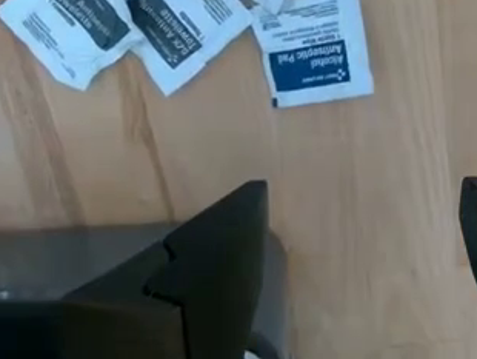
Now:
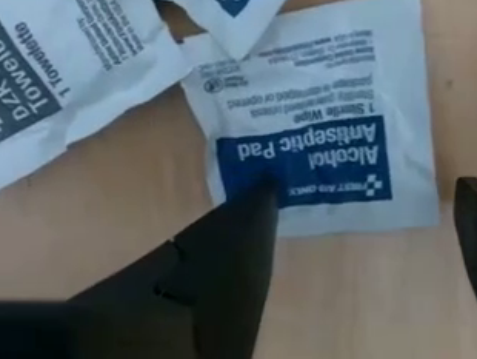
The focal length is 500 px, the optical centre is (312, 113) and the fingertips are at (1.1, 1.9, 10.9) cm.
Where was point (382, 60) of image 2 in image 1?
[342, 13]
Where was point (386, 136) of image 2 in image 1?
[346, 50]
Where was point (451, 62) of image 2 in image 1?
[371, 3]
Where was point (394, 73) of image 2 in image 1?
[348, 19]
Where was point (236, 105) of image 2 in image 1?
[276, 36]
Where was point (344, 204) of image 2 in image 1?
[329, 85]
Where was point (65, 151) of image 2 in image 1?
[204, 65]
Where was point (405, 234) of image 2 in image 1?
[359, 98]
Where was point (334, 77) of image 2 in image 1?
[320, 22]
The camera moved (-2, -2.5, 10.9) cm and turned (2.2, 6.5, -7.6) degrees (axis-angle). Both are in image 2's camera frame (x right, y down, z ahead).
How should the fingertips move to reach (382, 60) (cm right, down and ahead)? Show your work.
In image 1: (342, 13)
Lens distortion: small
Without the rotation = (342, 13) rotated by (-2.2, -6.5, 7.6) degrees = (297, 34)
Shift in x = 297 - 382 = -85 px
Pixels from centre = 297 - 312 = -15 px
Depth = (focal length × move right - pixels from centre × move ahead) / shift = (500 × (-2) - (-15) × 10.9) / (-85) = (-1000 - (-163.5)) / (-85) = -836.5 / (-85) = 9.8 cm
Right of the camera = (x - centre x) × depth / focal length = (382 - 312) × 9.8 / 500 = 1.4 cm
Down from the camera = (y - centre y) × depth / focal length = (60 - 113) × 9.8 / 500 = -1.0 cm
From the fingertips = (right, down, depth) - fingertips = (1.4, -1.0, 9.8) - (1.1, 1.9, 10.9) = (0.3, -2.9, -1.1) cm
Would closing now pinch that exact spot? no
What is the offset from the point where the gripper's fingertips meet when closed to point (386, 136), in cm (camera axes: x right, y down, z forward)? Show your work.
In image 1: (346, 50)
Lens distortion: small
Without the rotation = (346, 50) rotated by (-2.2, -6.5, 7.6) degrees = (296, 71)
Shift in x = 296 - 386 = -90 px
Pixels from centre = 296 - 312 = -16 px
Depth = (focal length × move right - pixels from centre × move ahead) / shift = (500 × (-2) - (-16) × 10.9) / (-90) = (-1000 - (-174.4)) / (-90) = -825.6 / (-90) = 9.2 cm
Right of the camera = (x - centre x) × depth / focal length = (386 - 312) × 9.2 / 500 = 1.4 cm
Down from the camera = (y - centre y) × depth / focal length = (136 - 113) × 9.2 / 500 = 0.4 cm
From the fingertips = (right, down, depth) - fingertips = (1.4, 0.4, 9.2) - (1.1, 1.9, 10.9) = (0.3, -1.5, -1.7) cm
Would closing now pinch that exact spot? no
